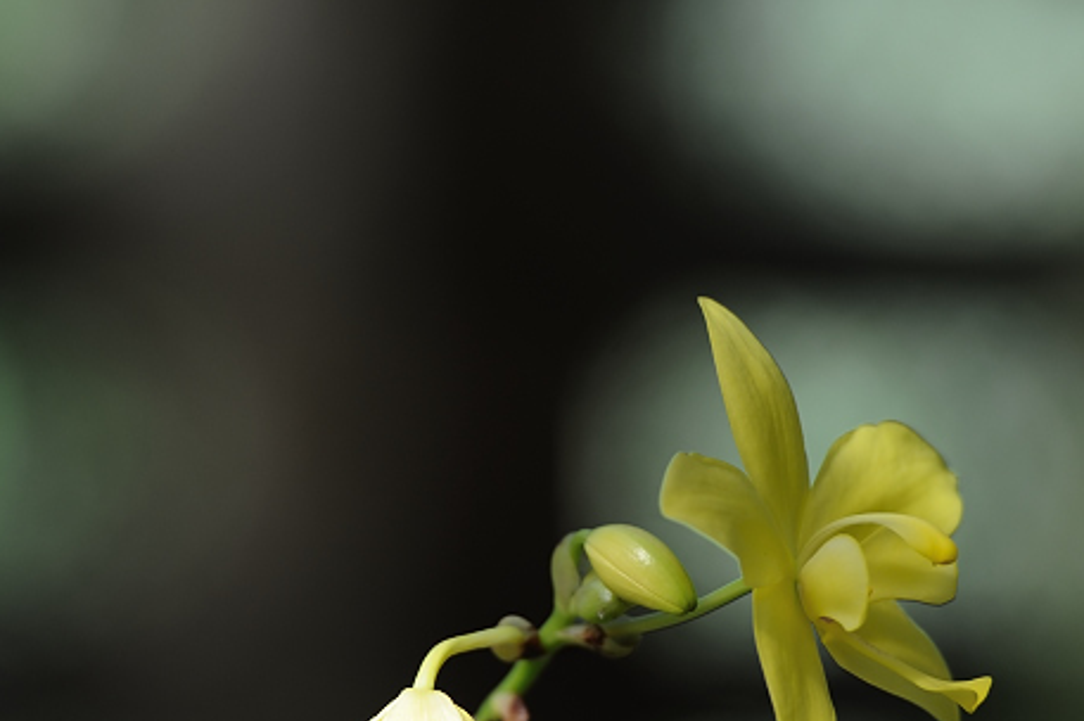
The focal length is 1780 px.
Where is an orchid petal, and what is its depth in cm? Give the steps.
Location: (760, 416)
Edge pixels: (710, 300), (798, 525)
Size in pixels = √((798 − 710)² + (525 − 300)²) = 242 px
Actual size ≈ 2.2 cm
Distance from the camera = focal length × actual size / size in pixels = 1780 × 2.2 / 242 = 16.2 cm
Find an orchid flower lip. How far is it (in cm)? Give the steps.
Location: (895, 525)
Edge pixels: (805, 539), (957, 541)
Size in pixels = √((957 − 805)² + (541 − 539)²) = 152 px
Actual size ≈ 1.4 cm
Distance from the camera = focal length × actual size / size in pixels = 1780 × 1.4 / 152 = 16.4 cm
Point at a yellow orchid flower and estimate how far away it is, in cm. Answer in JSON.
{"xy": [824, 546], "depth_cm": 16.4}
